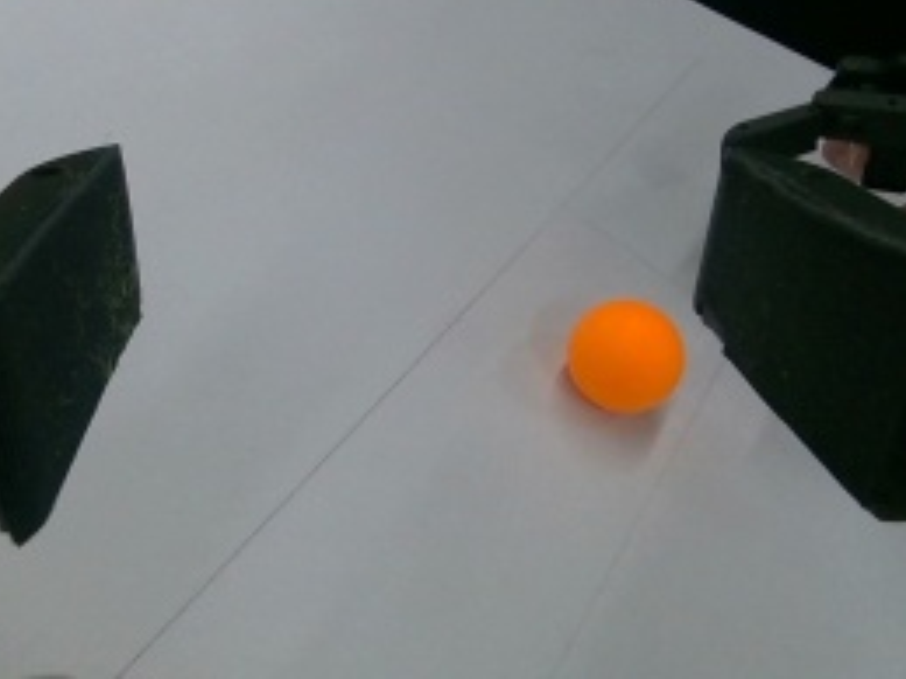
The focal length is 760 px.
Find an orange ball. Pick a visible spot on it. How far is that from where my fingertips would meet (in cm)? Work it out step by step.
Where the fingertips would meet: at (403, 226), depth ≈ 10.8 cm
Orange ball: at (624, 348), depth ≈ 25.7 cm
Forward = object depth − fingertip depth = 25.7 − 10.8 = 14.9 cm
Right of the fingertips ≈ 8.1 cm
Down from the fingertips ≈ 3.5 cm
Total distance = √(forward² + right² + down²) = √(14.9² + 8.1² + 3.5²) = 17.3 cm
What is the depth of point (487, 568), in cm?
23.5
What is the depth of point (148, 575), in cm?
21.4
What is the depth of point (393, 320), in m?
0.29
